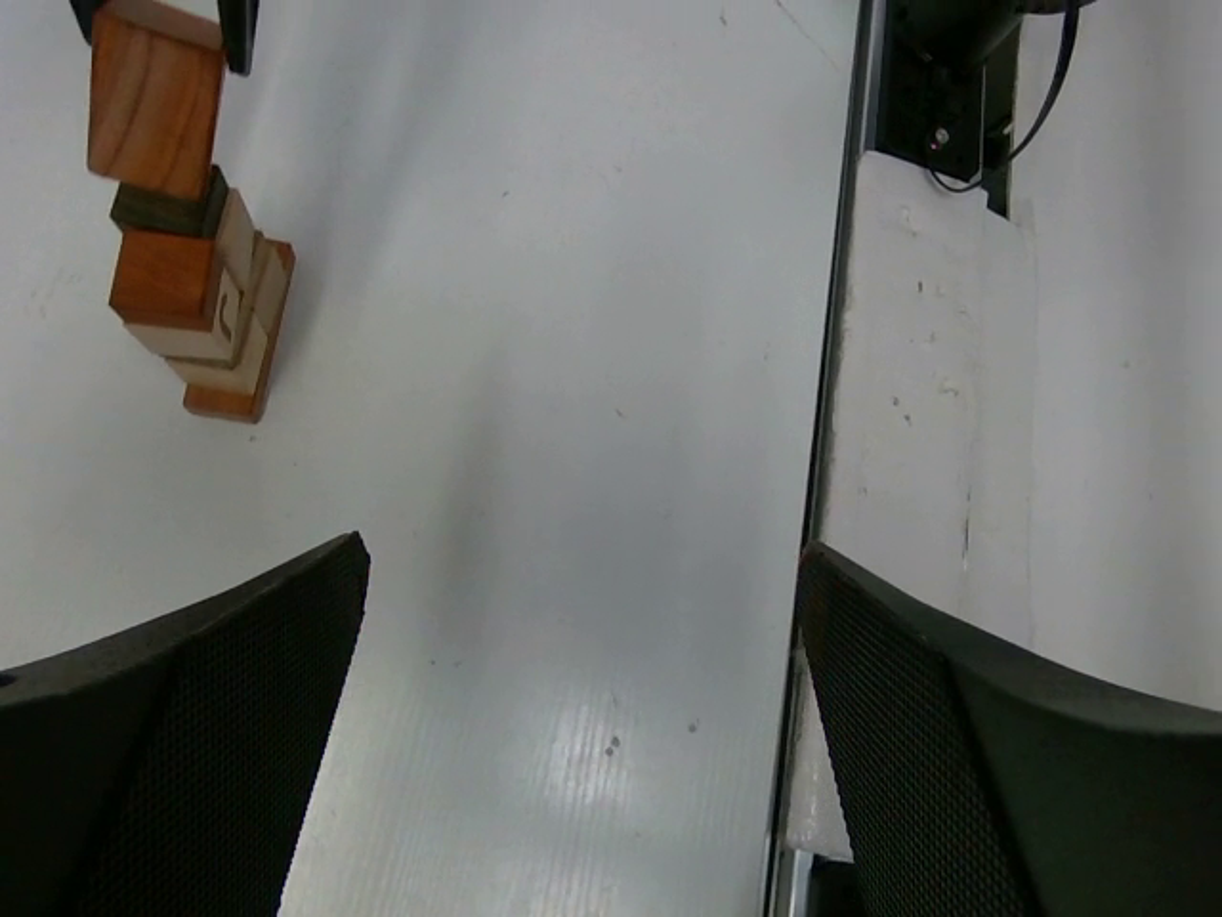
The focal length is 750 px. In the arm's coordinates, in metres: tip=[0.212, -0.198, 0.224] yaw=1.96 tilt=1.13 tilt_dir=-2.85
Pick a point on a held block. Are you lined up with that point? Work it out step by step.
Held block: at (153, 96)
Where the gripper would land if lowered vertically: (503, 607)
Gap right in the picture ≈ -0.113 m
Gap up in the picture ≈ 0.127 m
Picture right, in the arm's axes = (cos(yaw), sin(yaw)) = (cos(1.96), sin(1.96)) = (-0.379, 0.925)
Picture up, in the arm's axes = (-sin(yaw), cos(yaw)) = (-0.925, -0.379)
Move = gap right × picture right + gap up × picture up = -0.113 × (-0.379, 0.925) + 0.127 × (-0.925, -0.379) = (-0.075, -0.153) m
Goal = tip + move = (0.212, -0.198) + (-0.075, -0.153) = (0.137, -0.351) m
Length of the move = √((-0.075)² + (-0.153)²) = 0.170 m
Lined up (within 0.02 m)? 0.170 ≥ 0.02, so no
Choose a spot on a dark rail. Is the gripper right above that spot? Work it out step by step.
Dark rail: at (827, 383)
Where the gripper would land if lowered vertically: (503, 607)
Gap right in the picture ≈ 0.180 m
Gap up in the picture ≈ 0.131 m
Picture right, in the arm's axes = (cos(yaw), sin(yaw)) = (cos(1.96), sin(1.96)) = (-0.379, 0.925)
Picture up, in the arm's axes = (-sin(yaw), cos(yaw)) = (-0.925, -0.379)
Move = gap right × picture right + gap up × picture up = 0.180 × (-0.379, 0.925) + 0.131 × (-0.925, -0.379) = (-0.189, 0.117) m
Goal = tip + move = (0.212, -0.198) + (-0.189, 0.117) = (0.023, -0.081) m
Length of the move = √((-0.189)² + 0.117²) = 0.222 m
Lined up (within 0.02 m)? 0.222 ≥ 0.02, so no
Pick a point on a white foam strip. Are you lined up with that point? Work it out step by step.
White foam strip: at (936, 440)
Where the gripper would land if lowered vertically: (503, 607)
Gap right in the picture ≈ 0.246 m
Gap up in the picture ≈ 0.101 m
Picture right, in the arm's axes = (cos(yaw), sin(yaw)) = (cos(1.96), sin(1.96)) = (-0.379, 0.925)
Picture up, in the arm's axes = (-sin(yaw), cos(yaw)) = (-0.925, -0.379)
Move = gap right × picture right + gap up × picture up = 0.246 × (-0.379, 0.925) + 0.101 × (-0.925, -0.379) = (-0.187, 0.189) m
Goal = tip + move = (0.212, -0.198) + (-0.187, 0.189) = (0.025, -0.009) m
Length of the move = √((-0.187)² + 0.189²) = 0.266 m
Lined up (within 0.02 m)? 0.266 ≥ 0.02, so no
